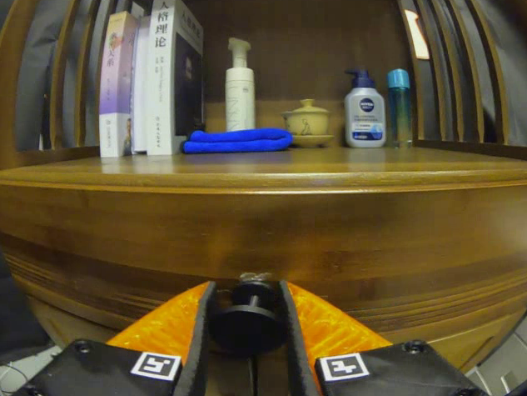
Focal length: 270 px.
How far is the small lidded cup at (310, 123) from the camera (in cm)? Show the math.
Real size: about 6.7 cm
Endpoints: (285, 127), (329, 121)
Apparent size = sqrt((329 - 285)^2 + (127 - 121)^2) = 44 px
Depth = focal length * real size / apparent size = 270 * 6.7 / 44 = 41.1 cm
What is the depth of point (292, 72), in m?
0.461
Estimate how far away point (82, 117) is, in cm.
32.1
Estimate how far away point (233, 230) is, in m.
0.146
